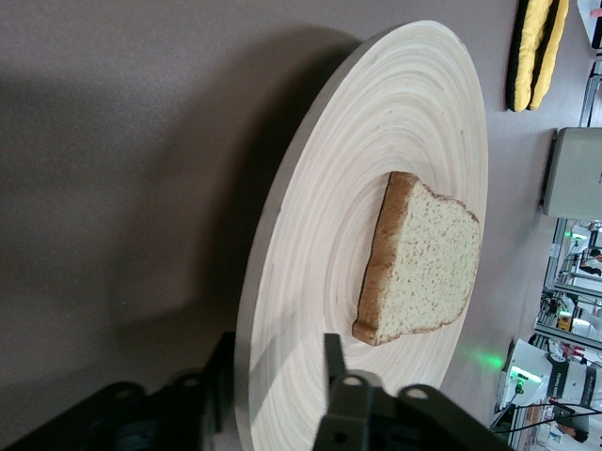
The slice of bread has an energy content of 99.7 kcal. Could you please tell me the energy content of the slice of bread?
99.7 kcal
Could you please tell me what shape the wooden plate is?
Round
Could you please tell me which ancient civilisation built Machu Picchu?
The Inca
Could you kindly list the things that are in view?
There is a slice of bread, a wooden plate, black gripper fingers, a yellow and black padded item, a grey box-like object and some equipment in the background.
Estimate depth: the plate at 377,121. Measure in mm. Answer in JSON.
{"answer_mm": 206}
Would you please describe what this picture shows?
A slice of bread rests on a round wooden plate on a table, with black gripper fingers at the plate's edge and a cluttered workspace in the background.
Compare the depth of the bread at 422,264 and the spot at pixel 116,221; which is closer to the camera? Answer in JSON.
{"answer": "spot at pixel 116,221"}
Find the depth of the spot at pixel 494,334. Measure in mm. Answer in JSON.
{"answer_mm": 826}
